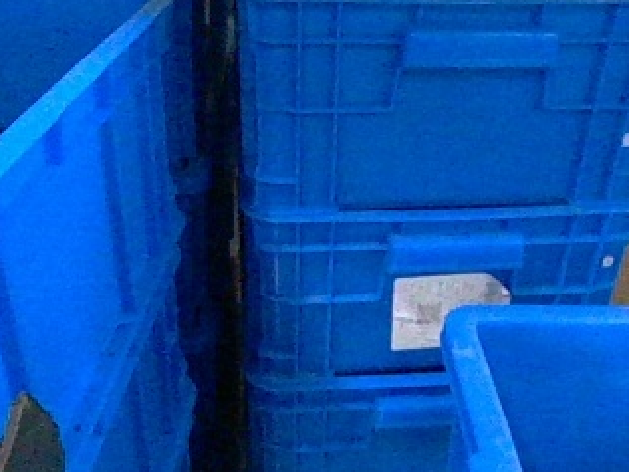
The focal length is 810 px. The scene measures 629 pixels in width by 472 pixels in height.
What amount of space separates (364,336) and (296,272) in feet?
0.28

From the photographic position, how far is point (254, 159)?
1.881 feet

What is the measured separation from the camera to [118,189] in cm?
43.4

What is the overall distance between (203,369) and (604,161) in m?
0.38

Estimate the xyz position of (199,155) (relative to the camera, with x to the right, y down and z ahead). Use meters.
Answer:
(-0.090, -0.063, 0.639)

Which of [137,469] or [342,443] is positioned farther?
[342,443]

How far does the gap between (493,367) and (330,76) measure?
0.731ft

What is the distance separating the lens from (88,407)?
40.6 centimetres

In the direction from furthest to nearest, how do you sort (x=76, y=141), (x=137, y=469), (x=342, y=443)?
(x=342, y=443) → (x=137, y=469) → (x=76, y=141)

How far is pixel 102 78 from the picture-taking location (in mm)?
382

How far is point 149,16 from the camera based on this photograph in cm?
45.9

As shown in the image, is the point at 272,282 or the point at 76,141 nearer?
the point at 76,141

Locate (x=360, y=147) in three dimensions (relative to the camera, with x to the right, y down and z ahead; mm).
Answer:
(33, -62, 572)

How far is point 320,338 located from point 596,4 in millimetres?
318

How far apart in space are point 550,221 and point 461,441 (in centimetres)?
27.3

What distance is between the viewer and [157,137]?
0.51 metres

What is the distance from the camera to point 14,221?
0.981ft

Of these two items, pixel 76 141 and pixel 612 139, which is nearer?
pixel 76 141

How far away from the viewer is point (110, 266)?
1.442ft

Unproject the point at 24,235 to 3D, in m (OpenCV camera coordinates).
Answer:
(-0.111, 0.000, 0.312)

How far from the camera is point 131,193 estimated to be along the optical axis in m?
0.46

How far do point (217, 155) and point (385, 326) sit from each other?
197mm

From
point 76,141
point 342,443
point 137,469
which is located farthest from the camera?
point 342,443
